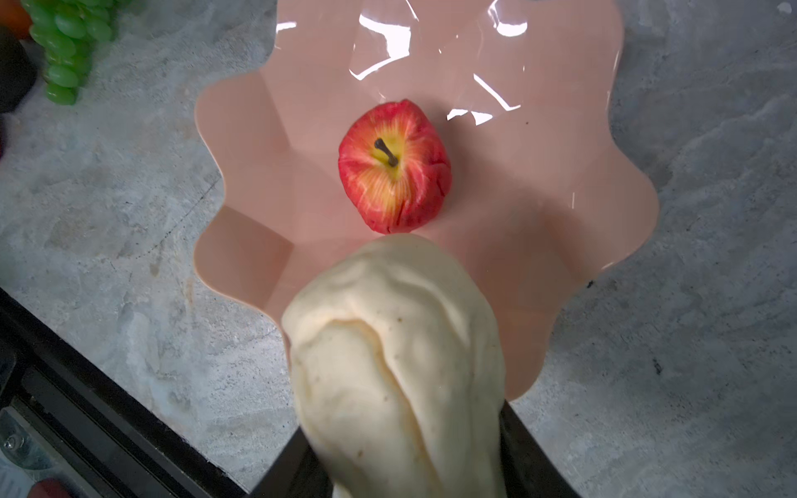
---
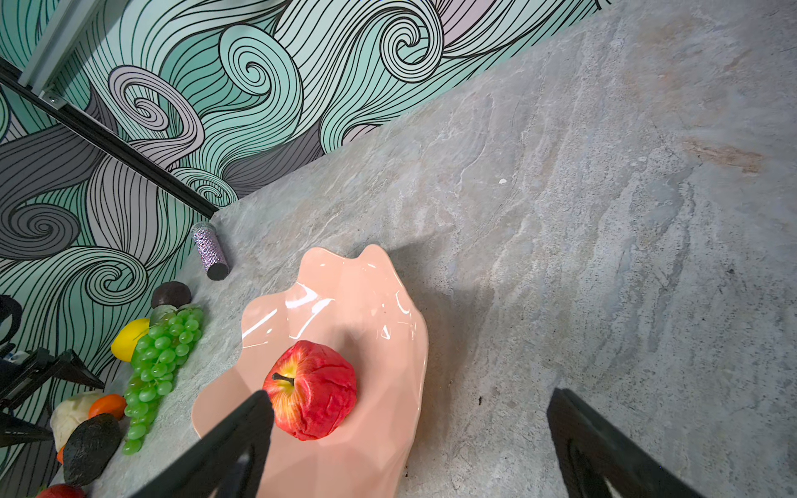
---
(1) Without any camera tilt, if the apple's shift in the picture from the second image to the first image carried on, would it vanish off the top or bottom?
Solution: top
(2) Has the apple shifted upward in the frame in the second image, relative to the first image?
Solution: no
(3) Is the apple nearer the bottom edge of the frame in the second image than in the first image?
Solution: yes
